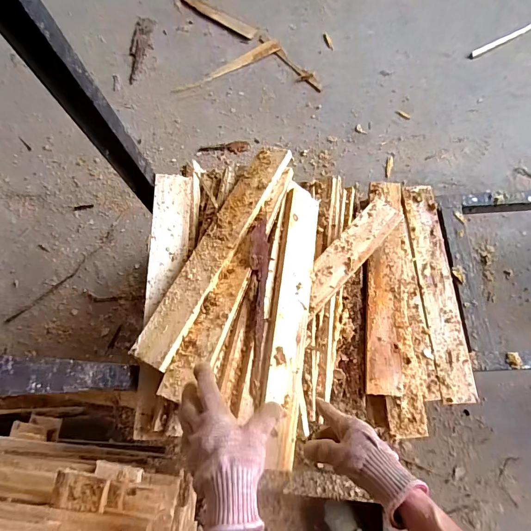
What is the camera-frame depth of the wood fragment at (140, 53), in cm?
139.0
